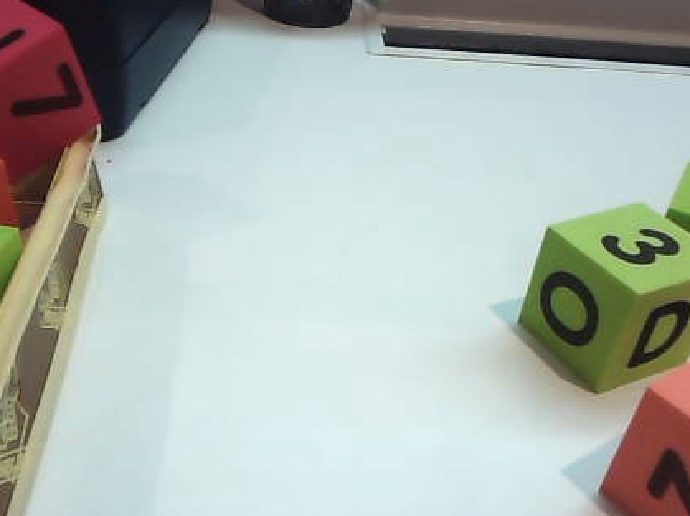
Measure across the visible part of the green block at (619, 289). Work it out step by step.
True size ≈ 7.1 cm
Edge pixels: (571, 368), (664, 218)
Apparent size = sqrt((664 - 571)^2 + (368 - 218)^2) = 176 px
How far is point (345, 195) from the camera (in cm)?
40.3
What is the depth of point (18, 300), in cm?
24.1
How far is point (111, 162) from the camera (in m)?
0.41
